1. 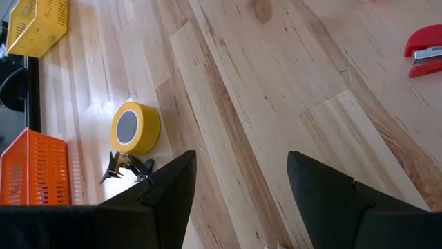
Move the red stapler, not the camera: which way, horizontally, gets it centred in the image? left
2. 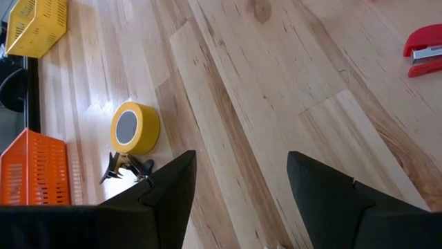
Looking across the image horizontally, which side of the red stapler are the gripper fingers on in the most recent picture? left
